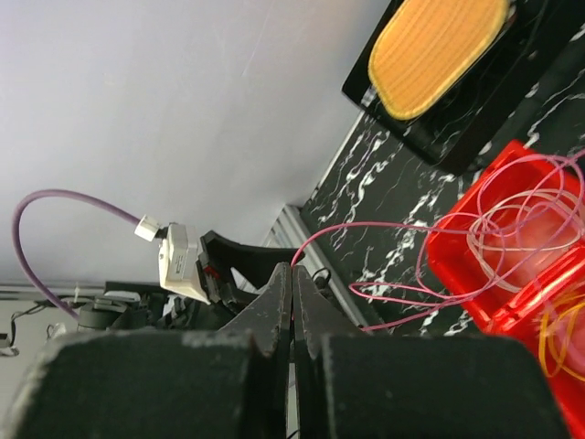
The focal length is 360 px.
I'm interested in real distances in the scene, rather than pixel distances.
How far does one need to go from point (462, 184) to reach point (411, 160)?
0.096 metres

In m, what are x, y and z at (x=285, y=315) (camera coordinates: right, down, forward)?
(-0.003, 0.023, 0.090)

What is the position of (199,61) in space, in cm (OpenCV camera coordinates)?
(-15.1, -25.3, 55.8)

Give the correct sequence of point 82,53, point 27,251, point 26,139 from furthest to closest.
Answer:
point 27,251, point 26,139, point 82,53

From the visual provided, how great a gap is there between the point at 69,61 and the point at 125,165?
0.592 feet

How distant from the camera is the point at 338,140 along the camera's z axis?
75.0 centimetres

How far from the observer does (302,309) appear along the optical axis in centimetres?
9.3

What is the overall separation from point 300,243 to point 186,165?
0.276m

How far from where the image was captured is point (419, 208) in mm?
530

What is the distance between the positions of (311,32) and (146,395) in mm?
649

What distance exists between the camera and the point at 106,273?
0.769 metres

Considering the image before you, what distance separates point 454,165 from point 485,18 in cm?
17.8

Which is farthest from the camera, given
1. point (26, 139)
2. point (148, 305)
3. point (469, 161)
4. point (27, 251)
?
point (27, 251)

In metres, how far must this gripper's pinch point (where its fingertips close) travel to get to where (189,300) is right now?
0.248

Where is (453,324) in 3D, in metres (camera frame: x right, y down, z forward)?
(0.204, 0.130, 0.461)

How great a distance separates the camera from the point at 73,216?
65.1 centimetres

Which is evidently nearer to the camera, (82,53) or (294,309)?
(294,309)

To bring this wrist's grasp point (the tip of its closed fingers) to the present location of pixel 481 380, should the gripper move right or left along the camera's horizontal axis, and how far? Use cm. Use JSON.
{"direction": "right", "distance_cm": 1.8}

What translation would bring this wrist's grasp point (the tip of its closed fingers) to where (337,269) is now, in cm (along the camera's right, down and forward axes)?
(7.8, 6.5, 50.8)

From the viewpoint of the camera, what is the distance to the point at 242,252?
1.371ft

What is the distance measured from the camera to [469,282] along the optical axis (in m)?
0.427

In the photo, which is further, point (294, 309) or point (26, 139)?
point (26, 139)

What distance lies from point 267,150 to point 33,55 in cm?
38.7

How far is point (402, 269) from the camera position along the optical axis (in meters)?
0.539

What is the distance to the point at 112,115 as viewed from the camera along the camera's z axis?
0.563 metres

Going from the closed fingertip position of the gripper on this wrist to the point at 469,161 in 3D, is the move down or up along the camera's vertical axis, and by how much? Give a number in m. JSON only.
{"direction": "up", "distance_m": 0.097}

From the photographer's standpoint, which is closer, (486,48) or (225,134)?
(486,48)
